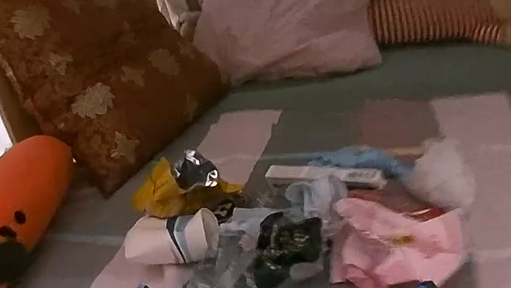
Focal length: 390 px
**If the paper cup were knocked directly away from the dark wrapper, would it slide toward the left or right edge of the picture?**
left

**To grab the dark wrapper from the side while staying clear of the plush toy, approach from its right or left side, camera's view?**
left

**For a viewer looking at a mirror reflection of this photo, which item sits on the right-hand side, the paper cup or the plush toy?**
the paper cup

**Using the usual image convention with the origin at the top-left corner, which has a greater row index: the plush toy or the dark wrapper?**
the dark wrapper

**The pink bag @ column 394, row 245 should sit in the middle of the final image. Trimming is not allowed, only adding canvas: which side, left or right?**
right

